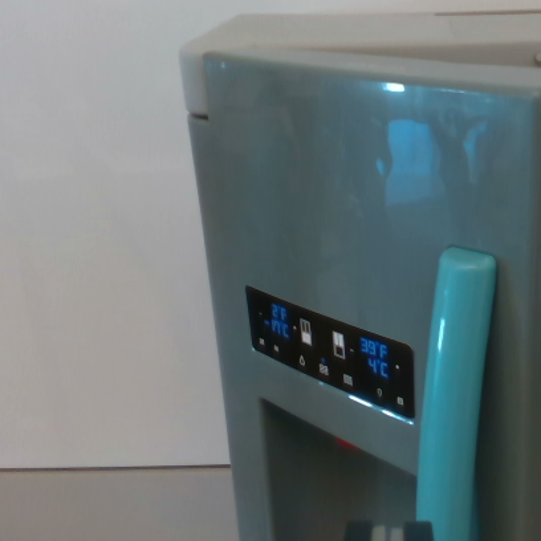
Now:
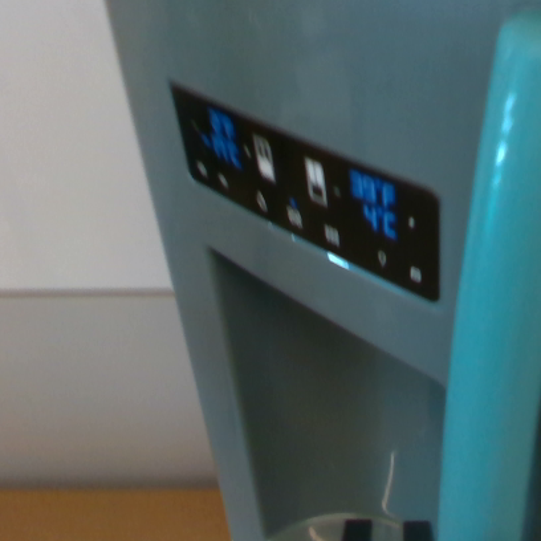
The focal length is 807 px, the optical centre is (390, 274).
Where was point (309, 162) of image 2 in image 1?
[335, 333]
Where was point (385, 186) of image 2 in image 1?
[381, 346]
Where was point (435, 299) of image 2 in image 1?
[412, 416]
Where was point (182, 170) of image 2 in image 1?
[247, 345]
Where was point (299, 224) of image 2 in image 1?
[326, 375]
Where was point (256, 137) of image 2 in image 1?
[301, 320]
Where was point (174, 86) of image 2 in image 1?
[248, 290]
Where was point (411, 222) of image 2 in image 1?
[397, 367]
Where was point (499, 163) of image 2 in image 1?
[441, 326]
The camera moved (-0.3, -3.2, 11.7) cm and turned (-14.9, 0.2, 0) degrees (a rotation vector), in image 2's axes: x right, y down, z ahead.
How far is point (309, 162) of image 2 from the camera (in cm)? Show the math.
Match in image 1: (335, 333)
Lens distortion: small
Corrected for the turn = (335, 333) rotated by (14.9, -0.2, 0) degrees = (331, 121)
Shift in y = 121 - 162 = -41 px
Pixels from centre = 121 - 274 = -153 px
Depth = (focal length × move down - pixels from centre × move ahead) / shift = (807 × (-3.2) - (-153) × 11.7) / (-41) = (-2582.4 - (-1790.1)) / (-41) = -792.3 / (-41) = 19.3 cm
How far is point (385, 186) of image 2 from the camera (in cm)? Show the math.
Match in image 1: (381, 346)
Lens distortion: small
Corrected for the turn = (381, 346) rotated by (14.9, -0.2, 0) degrees = (378, 135)
Shift in y = 135 - 186 = -51 px
Pixels from centre = 135 - 274 = -139 px
Depth = (focal length × move down - pixels from centre × move ahead) / shift = (807 × (-3.2) - (-139) × 11.7) / (-51) = (-2582.4 - (-1626.3)) / (-51) = -956.1 / (-51) = 18.7 cm
